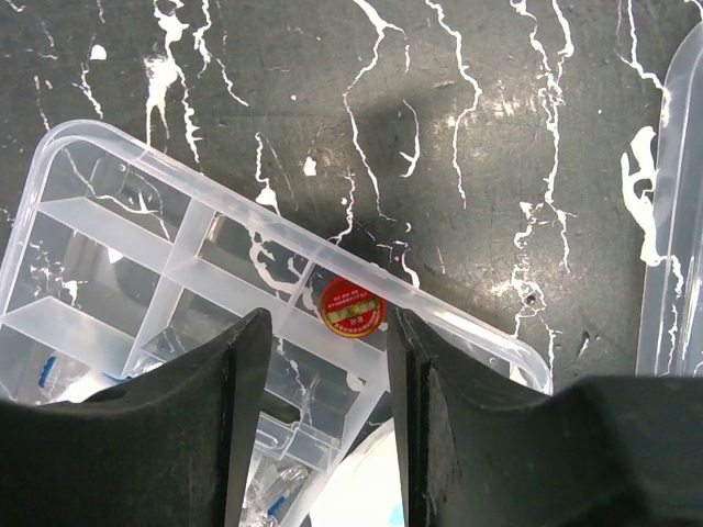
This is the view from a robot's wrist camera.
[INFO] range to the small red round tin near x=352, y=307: 16.9 cm
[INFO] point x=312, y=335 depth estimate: 18.4 cm
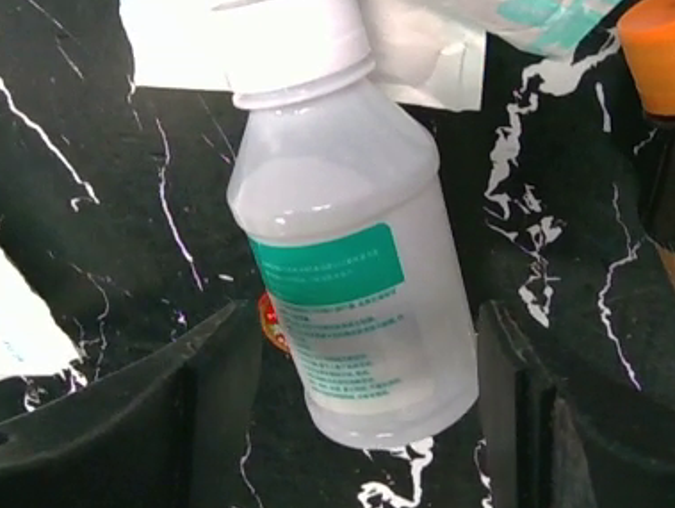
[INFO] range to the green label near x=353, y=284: 13.9 cm
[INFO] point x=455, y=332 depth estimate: 15.4 cm
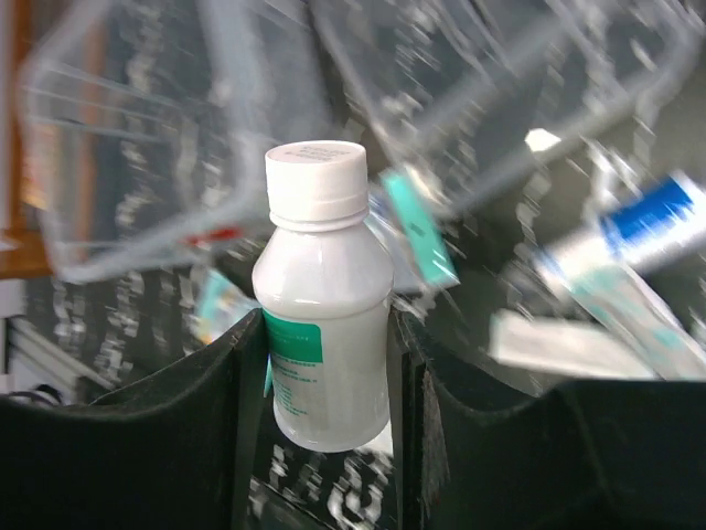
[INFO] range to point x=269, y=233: 36.9 cm
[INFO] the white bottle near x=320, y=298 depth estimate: 12.0 cm
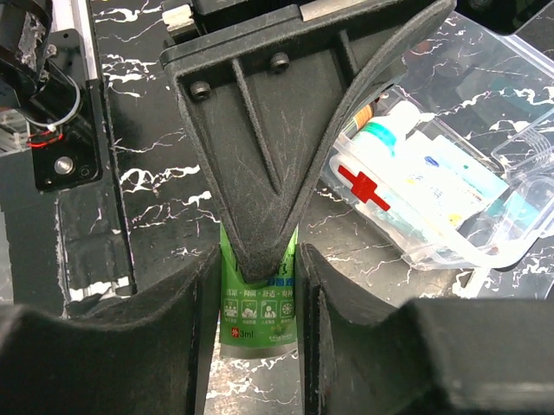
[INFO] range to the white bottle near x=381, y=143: 32.4 cm
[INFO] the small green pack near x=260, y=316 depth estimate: 12.9 cm
